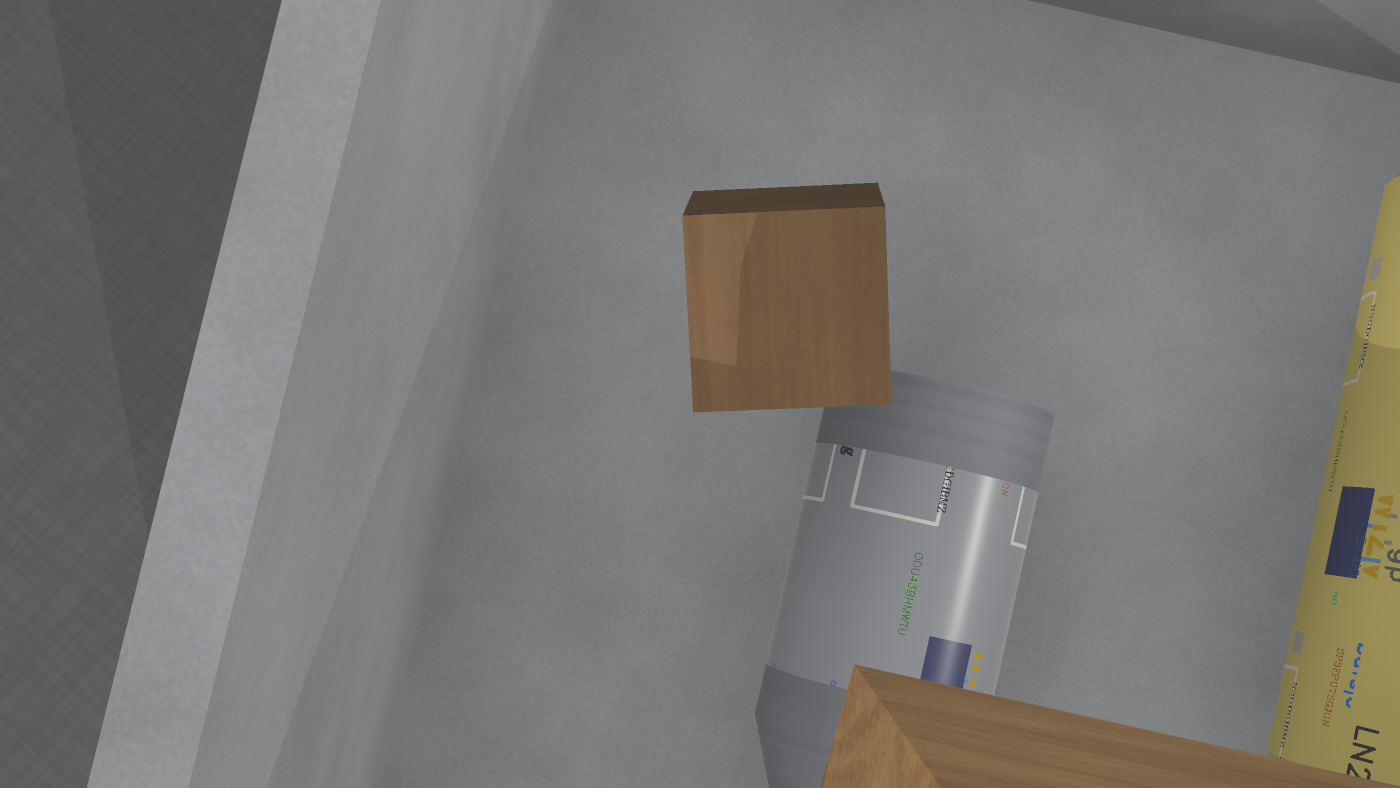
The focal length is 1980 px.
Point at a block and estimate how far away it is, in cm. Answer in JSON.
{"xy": [787, 297], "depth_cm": 32.9}
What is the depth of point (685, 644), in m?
0.40
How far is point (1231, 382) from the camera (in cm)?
39.8
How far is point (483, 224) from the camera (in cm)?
35.9
